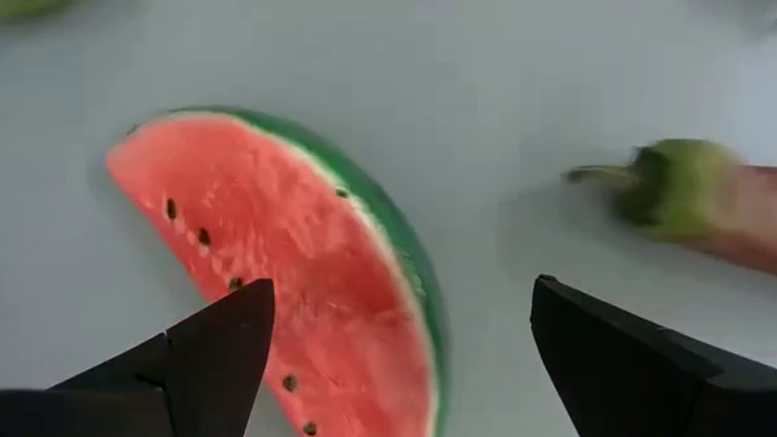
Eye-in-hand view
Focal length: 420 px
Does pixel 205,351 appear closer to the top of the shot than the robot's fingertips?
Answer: no
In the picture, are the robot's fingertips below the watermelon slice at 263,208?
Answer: yes
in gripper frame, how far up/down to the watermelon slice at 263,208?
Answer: up 2.1 cm
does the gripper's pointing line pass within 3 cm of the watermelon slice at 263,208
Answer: no
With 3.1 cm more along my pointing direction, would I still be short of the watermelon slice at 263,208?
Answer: no
